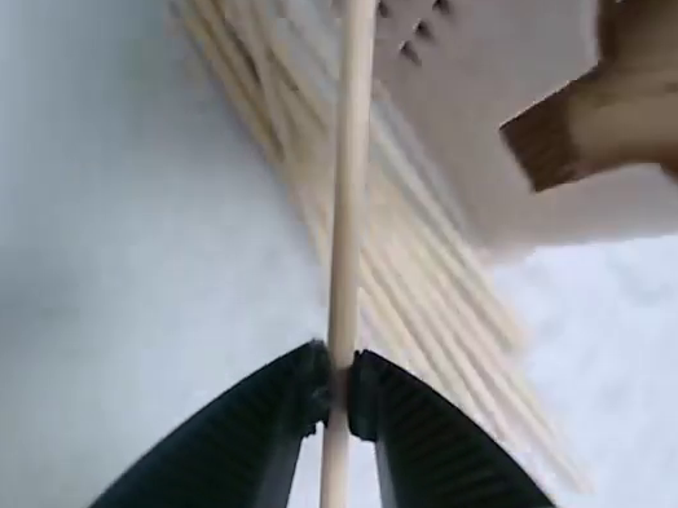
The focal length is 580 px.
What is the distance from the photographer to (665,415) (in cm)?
23.7

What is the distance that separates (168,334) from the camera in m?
0.204

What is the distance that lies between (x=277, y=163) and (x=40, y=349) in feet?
0.330

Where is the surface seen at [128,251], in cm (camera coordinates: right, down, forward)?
(-7.1, -0.1, 20.3)

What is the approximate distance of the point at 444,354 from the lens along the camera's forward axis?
22.2 centimetres

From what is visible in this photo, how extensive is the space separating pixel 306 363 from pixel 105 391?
106mm

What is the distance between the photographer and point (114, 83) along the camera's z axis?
0.667ft

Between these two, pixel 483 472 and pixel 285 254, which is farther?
pixel 285 254

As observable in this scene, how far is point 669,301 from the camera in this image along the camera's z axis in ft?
0.785

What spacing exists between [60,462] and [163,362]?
4.5cm

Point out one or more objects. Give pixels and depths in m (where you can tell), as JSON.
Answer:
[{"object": "chopstick", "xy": [352, 150]}, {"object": "worktop", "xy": [79, 215], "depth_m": 0.200}, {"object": "basket", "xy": [505, 176], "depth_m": 0.190}, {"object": "loose chopsticks", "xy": [388, 254], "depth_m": 0.219}]

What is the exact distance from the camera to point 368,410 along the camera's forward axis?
119mm

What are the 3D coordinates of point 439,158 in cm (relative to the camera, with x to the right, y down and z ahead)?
(3.8, -3.6, 21.8)

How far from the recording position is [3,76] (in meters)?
0.197

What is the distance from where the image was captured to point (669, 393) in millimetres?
238

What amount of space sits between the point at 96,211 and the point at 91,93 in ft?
0.130

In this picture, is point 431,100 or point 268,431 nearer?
point 268,431
